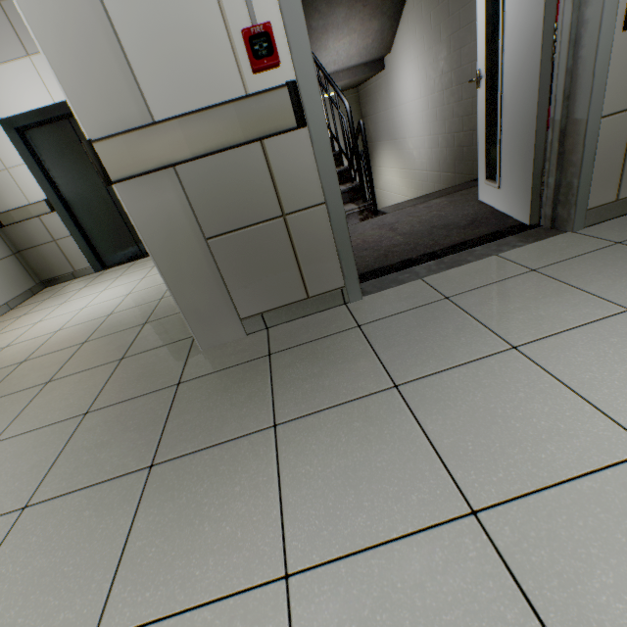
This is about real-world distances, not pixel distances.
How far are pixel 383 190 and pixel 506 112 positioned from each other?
201 inches

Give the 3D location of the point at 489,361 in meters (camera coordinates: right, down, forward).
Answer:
(0.69, 0.19, 1.23)

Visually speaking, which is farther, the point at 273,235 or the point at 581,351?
the point at 273,235

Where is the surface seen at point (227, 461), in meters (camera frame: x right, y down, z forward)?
(-0.31, 0.54, 1.14)

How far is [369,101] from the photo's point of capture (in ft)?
20.8

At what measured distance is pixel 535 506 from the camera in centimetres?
78

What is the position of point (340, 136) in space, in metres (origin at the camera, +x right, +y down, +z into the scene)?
(0.61, -4.00, 7.09)

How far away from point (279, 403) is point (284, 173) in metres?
1.10

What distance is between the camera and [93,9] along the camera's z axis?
118cm

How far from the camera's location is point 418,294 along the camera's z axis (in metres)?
1.81

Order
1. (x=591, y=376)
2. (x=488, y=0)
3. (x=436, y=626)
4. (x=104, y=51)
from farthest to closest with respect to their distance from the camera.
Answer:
(x=488, y=0) → (x=104, y=51) → (x=591, y=376) → (x=436, y=626)

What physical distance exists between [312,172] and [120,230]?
4.44 metres

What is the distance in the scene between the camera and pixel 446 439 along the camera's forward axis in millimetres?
993

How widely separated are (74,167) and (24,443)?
14.2 ft

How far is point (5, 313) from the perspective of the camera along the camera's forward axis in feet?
13.5

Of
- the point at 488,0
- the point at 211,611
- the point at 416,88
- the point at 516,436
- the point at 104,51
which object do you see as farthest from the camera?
the point at 416,88

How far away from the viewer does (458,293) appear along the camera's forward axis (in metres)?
1.70

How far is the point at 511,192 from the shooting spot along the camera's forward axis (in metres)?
2.35

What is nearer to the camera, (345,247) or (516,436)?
(516,436)

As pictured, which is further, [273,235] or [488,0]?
[488,0]

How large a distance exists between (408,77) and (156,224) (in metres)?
4.96

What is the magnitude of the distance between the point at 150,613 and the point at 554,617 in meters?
0.92

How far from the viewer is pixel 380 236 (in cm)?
286
